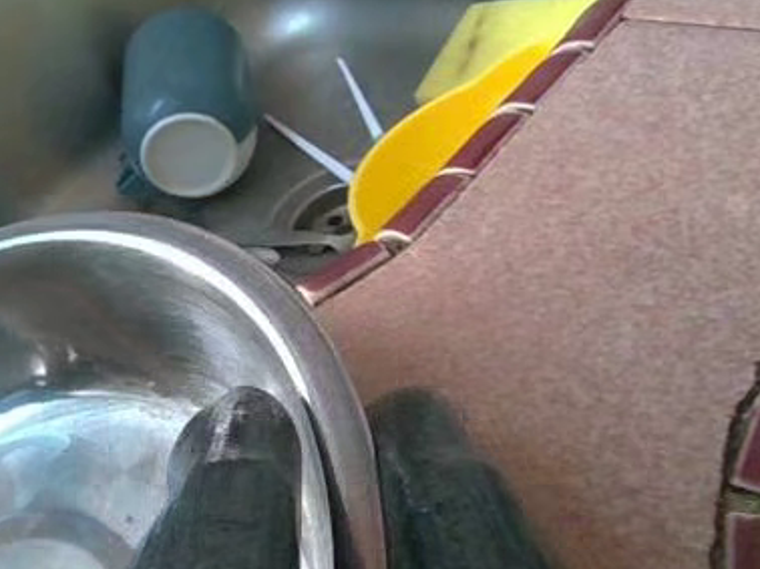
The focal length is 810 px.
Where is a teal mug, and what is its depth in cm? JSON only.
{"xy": [192, 115], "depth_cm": 42.1}
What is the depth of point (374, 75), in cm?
46.0
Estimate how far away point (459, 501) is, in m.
0.075
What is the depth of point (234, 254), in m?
0.122
